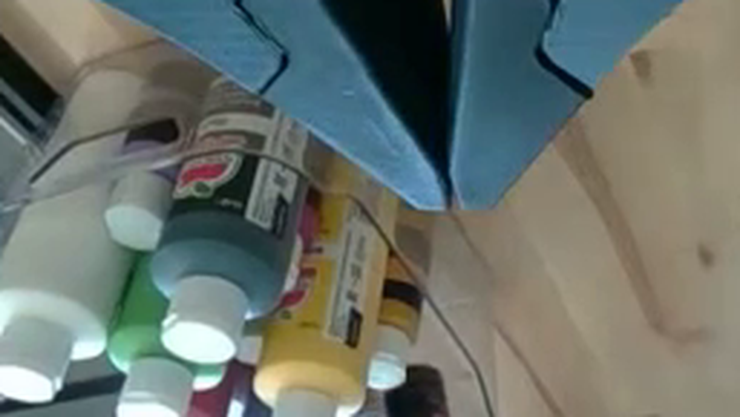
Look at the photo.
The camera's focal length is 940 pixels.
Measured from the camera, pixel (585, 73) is 7.3 centimetres away.
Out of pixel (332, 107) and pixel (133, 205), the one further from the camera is pixel (133, 205).
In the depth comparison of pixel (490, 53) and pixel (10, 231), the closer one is pixel (490, 53).
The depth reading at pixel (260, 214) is 36.5 centimetres.
